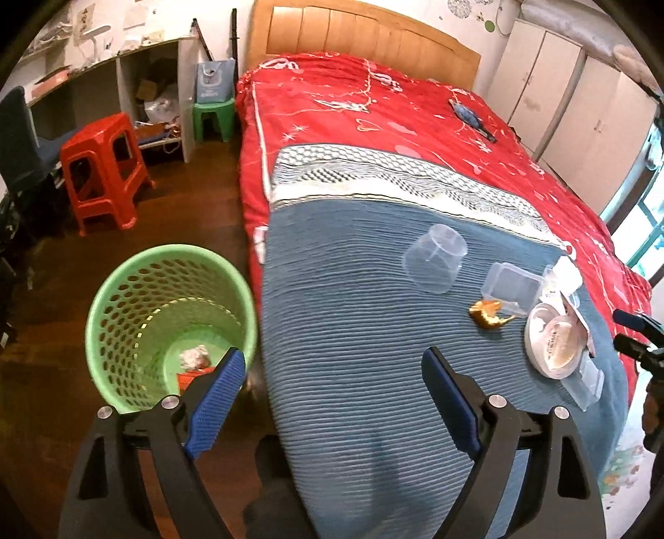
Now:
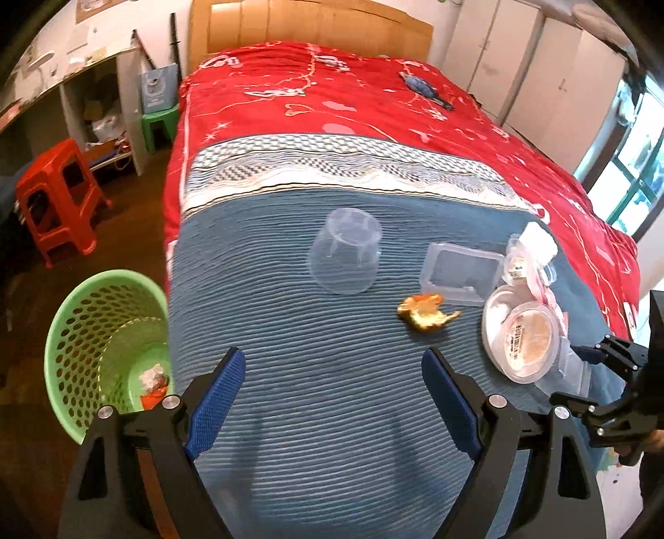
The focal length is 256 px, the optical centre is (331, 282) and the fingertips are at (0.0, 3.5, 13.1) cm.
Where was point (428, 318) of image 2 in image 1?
[492, 318]
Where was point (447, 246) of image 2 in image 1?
[508, 265]
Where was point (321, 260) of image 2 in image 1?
[417, 263]
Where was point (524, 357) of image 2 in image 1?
[555, 360]
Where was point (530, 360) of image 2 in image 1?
[559, 363]
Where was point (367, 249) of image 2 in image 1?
[457, 259]
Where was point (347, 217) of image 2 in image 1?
[443, 232]
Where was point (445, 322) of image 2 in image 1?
[504, 323]
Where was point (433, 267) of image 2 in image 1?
[495, 281]
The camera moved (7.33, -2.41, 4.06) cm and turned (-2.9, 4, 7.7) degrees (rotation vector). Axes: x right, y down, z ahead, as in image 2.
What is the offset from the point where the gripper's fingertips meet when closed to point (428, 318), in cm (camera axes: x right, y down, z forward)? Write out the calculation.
Same point in image 1: (492, 318)
Lens distortion: too large to triangulate
Estimated depth ≈ 18.8 cm
Right of the camera ≈ 7.5 cm
Down from the camera ≈ 2.8 cm
From the fingertips = (right, down, depth) - fingertips = (7.5, 2.8, 18.8) - (0.0, 3.5, 13.1) = (7.5, -0.7, 5.7) cm
Would the fingertips close on that exact spot? no
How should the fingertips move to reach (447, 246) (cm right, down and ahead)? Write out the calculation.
Same point in image 1: (508, 265)
Lens distortion: too large to triangulate
Estimated depth ≈ 20.2 cm
Right of the camera ≈ 10.0 cm
Down from the camera ≈ -3.1 cm
From the fingertips = (right, down, depth) - fingertips = (10.0, -3.1, 20.2) - (0.0, 3.5, 13.1) = (10.0, -6.6, 7.1) cm
Would the fingertips close on that exact spot? no
